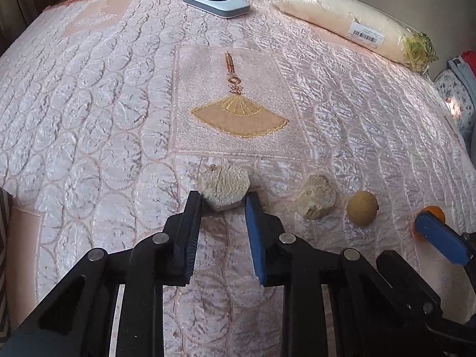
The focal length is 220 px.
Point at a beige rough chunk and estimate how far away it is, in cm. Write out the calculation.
Position in the image: (223, 186)
Edges: (199, 187), (249, 187)
Apparent size = 249 − 199 = 50 px
Actual size ≈ 2.7 cm
Distance from the camera = focal length × actual size / apparent size = 220 × 2.7 / 50 = 11.9 cm
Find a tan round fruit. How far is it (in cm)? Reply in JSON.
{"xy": [361, 210], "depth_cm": 11.7}
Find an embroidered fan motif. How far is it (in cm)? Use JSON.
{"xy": [235, 115], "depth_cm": 16.8}
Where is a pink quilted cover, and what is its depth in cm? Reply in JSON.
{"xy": [81, 122], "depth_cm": 15.1}
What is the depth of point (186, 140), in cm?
15.2
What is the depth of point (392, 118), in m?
0.19
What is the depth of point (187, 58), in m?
0.20
